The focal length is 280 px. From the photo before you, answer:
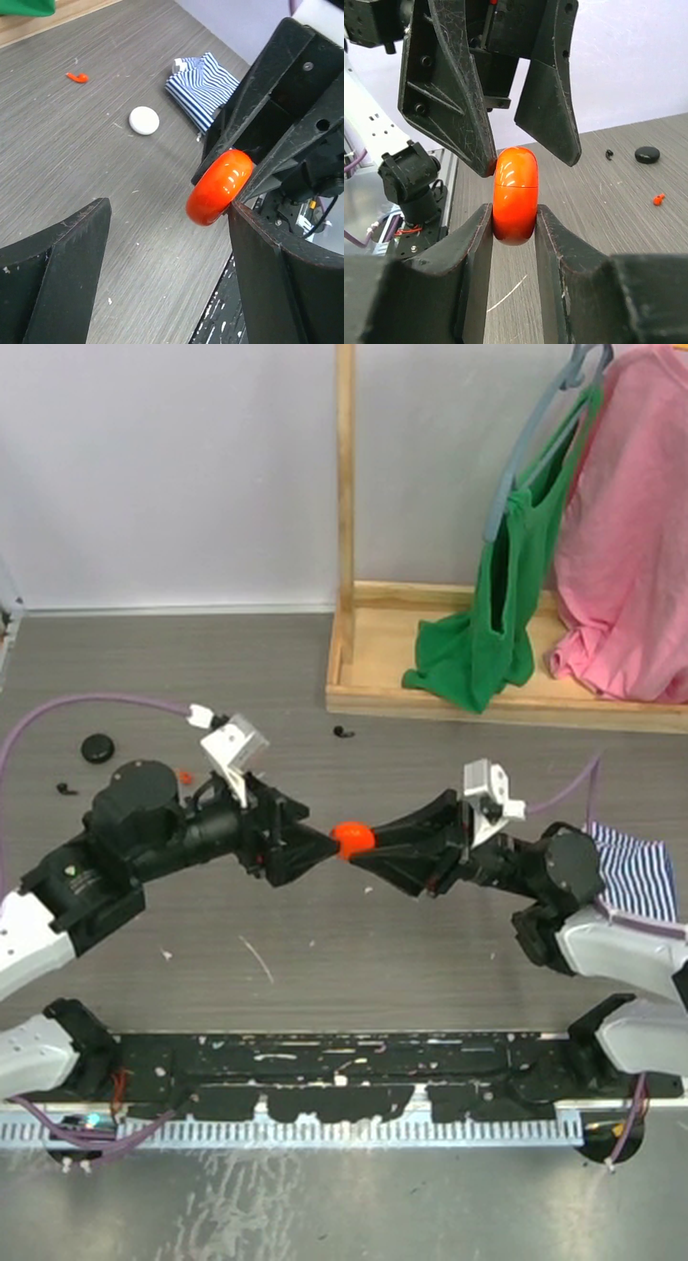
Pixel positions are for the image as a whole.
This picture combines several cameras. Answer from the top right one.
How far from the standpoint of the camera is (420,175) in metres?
0.455

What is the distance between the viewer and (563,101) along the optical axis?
19.3 centimetres

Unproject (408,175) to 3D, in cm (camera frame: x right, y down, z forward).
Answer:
(-16.9, 0.6, 44.2)

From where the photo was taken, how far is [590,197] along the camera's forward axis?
518 millimetres

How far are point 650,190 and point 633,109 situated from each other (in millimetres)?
353

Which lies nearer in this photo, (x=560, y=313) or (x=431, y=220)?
(x=560, y=313)

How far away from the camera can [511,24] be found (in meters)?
0.192

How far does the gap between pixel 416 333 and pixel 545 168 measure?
0.592 meters

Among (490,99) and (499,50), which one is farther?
(490,99)

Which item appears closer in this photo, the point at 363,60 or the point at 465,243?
the point at 465,243

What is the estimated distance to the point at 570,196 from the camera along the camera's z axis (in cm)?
53.2

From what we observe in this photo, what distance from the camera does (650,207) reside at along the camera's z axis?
18.42 inches

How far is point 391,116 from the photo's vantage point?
29.06 inches

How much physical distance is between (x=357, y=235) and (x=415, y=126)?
1.504ft

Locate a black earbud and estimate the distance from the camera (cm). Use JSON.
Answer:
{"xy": [609, 152], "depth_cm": 62.6}

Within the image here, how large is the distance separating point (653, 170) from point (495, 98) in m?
0.442

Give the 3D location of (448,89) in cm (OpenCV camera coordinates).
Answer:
(-4.0, -4.8, 16.5)

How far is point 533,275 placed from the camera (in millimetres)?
395

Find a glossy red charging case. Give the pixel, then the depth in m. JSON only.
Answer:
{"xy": [515, 194], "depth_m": 0.121}

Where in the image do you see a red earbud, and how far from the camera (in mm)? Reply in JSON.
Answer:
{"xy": [659, 198], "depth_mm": 467}
